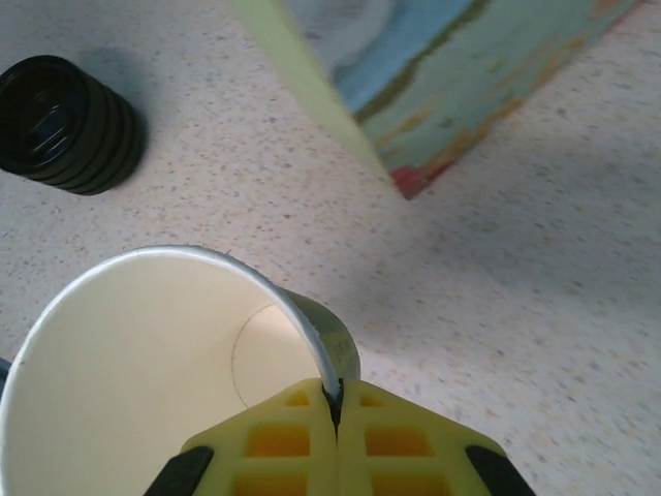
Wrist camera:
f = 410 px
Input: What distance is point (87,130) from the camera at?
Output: 11.0 in
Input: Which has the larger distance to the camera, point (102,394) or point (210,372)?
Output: Point (210,372)
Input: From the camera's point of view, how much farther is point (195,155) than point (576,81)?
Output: 3.3 in
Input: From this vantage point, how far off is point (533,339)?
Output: 8.9 in
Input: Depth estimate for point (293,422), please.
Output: 2.8 in
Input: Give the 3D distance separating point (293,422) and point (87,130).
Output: 11.3 in
